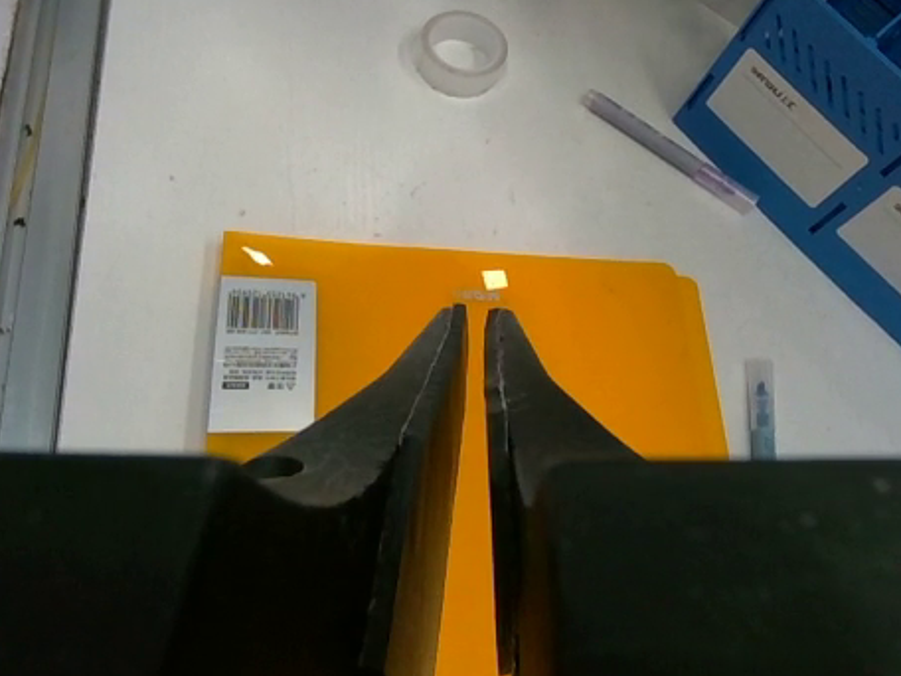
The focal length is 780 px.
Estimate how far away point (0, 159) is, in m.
0.36
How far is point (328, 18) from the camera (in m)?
0.45
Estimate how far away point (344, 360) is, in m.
0.35
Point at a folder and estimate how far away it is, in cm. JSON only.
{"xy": [607, 350], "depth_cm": 39.3}
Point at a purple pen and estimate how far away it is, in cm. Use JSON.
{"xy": [670, 151], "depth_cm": 46.2}
